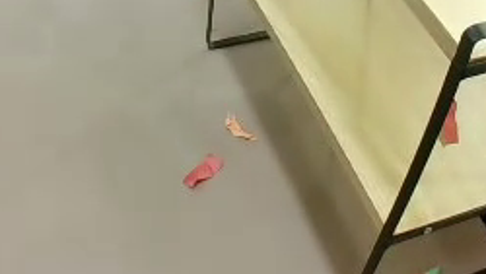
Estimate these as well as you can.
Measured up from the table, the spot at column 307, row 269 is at 0 mm.
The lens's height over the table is 598 mm.
